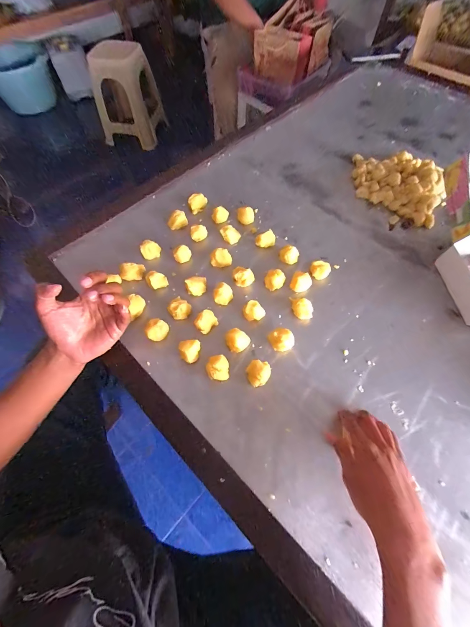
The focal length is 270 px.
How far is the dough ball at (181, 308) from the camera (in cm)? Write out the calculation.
Edge pixels: (167, 308), (191, 308)
Real size ~ 3.8 cm
Apparent size = 191 - 167 = 24 px
Distance = focal length * real size / apparent size = 270 * 3.8 / 24 = 42.8 cm
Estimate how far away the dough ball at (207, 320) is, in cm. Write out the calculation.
Edge pixels: (196, 329), (214, 313)
Real size ~ 3.5 cm
Apparent size = sqrt((214 - 196)**2 + (329 - 313)**2) = 24 px
Distance = focal length * real size / apparent size = 270 * 3.5 / 24 = 39.4 cm
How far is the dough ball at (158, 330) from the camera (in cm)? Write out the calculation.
Edge pixels: (145, 330), (169, 330)
Real size ~ 3.6 cm
Apparent size = 169 - 145 = 24 px
Distance = focal length * real size / apparent size = 270 * 3.6 / 24 = 40.5 cm
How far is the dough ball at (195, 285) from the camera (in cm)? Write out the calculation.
Edge pixels: (184, 285), (206, 285)
Real size ~ 3.6 cm
Apparent size = 206 - 184 = 22 px
Distance = focal length * real size / apparent size = 270 * 3.6 / 22 = 44.2 cm
